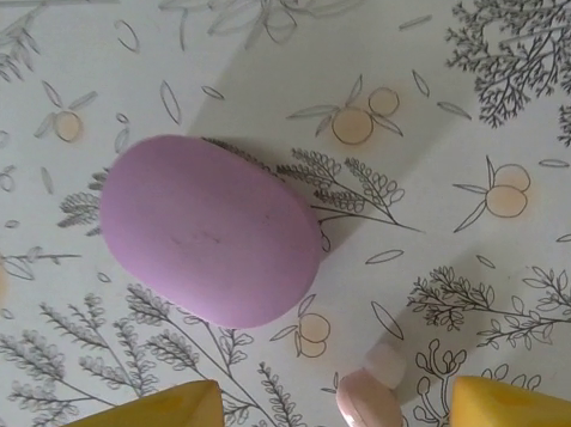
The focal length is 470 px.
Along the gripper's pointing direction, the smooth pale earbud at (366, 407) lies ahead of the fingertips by 0.9 inches.
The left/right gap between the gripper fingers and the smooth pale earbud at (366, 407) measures 0.3 inches right.
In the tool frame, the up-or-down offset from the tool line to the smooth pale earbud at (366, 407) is 1.0 inches down.
